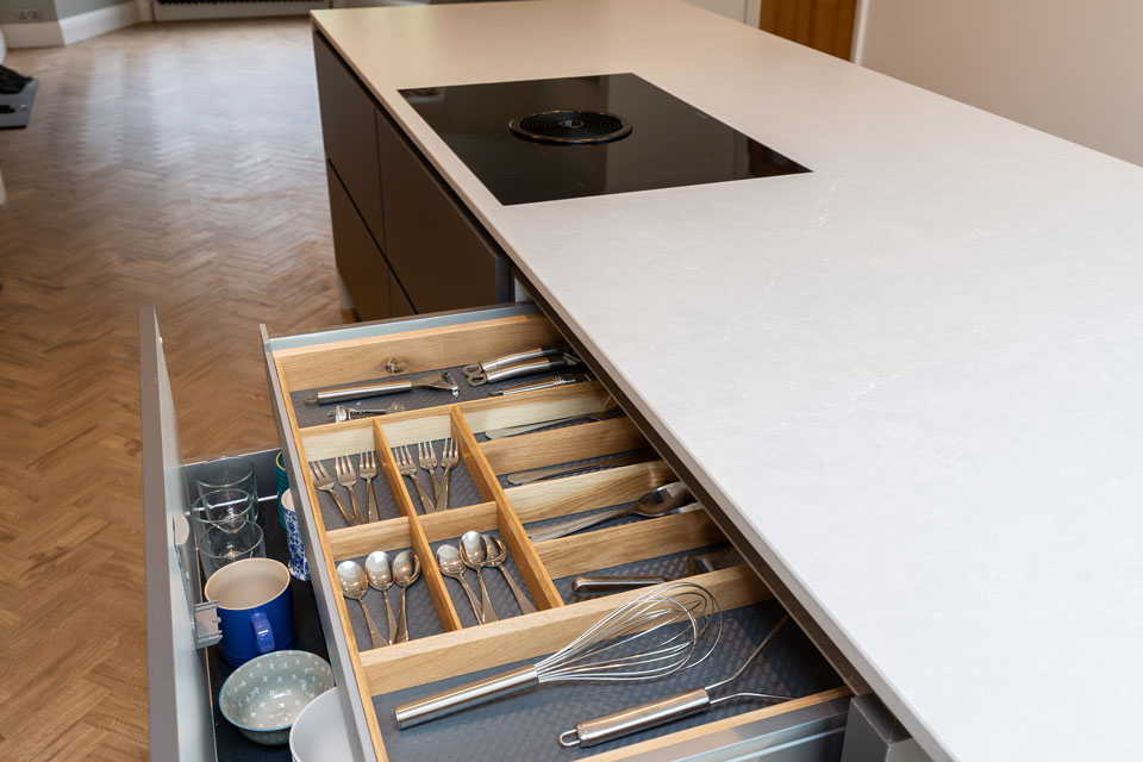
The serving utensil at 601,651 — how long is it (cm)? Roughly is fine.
30 cm.
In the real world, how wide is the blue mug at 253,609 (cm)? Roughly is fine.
8 cm.
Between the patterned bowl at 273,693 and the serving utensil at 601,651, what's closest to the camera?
The serving utensil.
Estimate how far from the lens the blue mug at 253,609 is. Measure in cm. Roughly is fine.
154 cm.
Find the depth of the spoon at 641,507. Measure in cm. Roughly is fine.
151 cm.
